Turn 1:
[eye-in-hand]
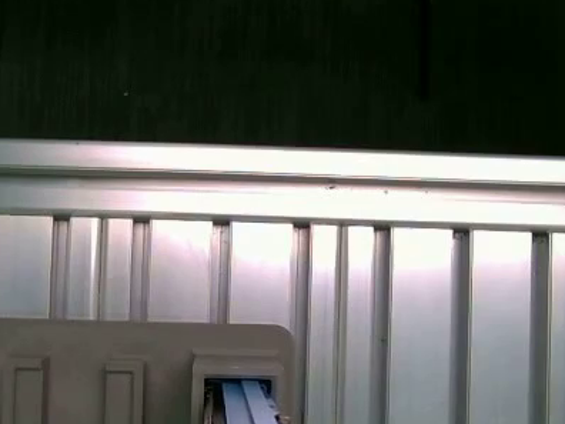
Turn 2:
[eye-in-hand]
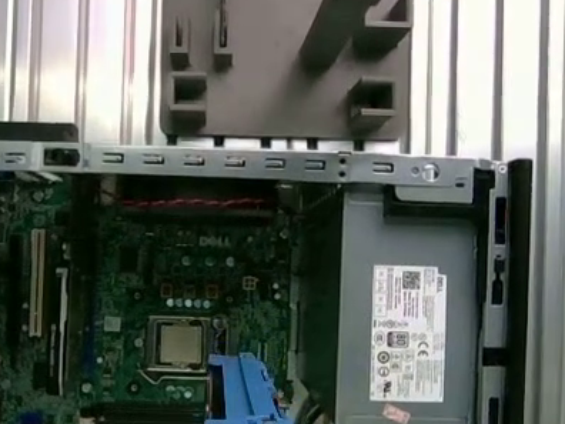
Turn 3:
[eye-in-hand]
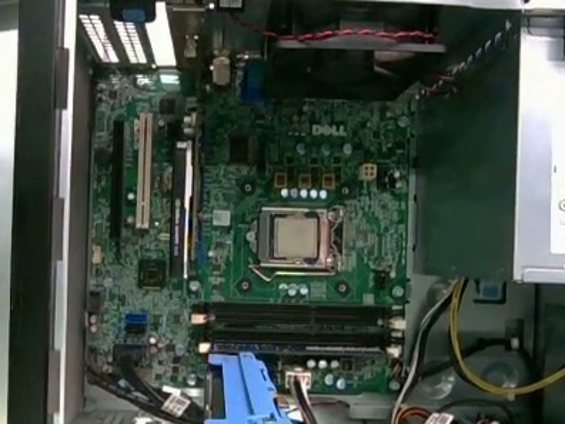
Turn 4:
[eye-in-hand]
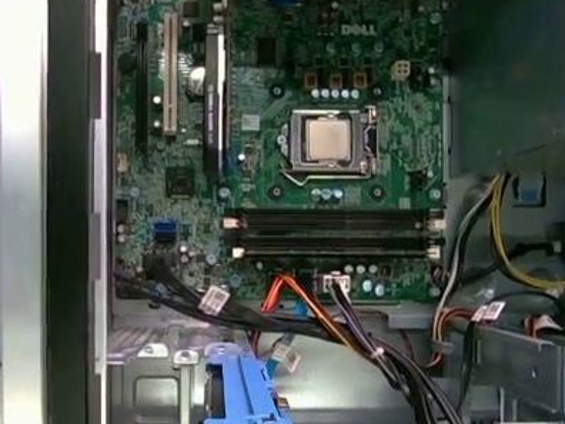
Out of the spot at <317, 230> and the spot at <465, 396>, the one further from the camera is the spot at <317, 230>.
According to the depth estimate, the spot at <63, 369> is 24.5 cm from the camera.
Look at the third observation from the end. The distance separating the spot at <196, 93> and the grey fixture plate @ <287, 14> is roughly 10.4 cm.
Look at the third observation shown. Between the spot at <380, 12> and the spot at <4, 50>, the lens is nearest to the spot at <380, 12>.
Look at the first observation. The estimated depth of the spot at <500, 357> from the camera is 28.7 cm.
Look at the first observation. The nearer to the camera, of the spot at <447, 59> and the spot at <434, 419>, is the spot at <434, 419>.
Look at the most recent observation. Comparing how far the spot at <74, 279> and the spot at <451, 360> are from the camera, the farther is the spot at <451, 360>.
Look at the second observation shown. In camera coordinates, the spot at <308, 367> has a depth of 41.7 cm.
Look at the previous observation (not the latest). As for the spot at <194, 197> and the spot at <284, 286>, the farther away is the spot at <284, 286>.
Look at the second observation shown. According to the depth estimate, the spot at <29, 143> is 29.5 cm from the camera.
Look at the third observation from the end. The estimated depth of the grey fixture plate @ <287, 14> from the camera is 49.1 cm.
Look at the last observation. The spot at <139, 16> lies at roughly 42.2 cm from the camera.
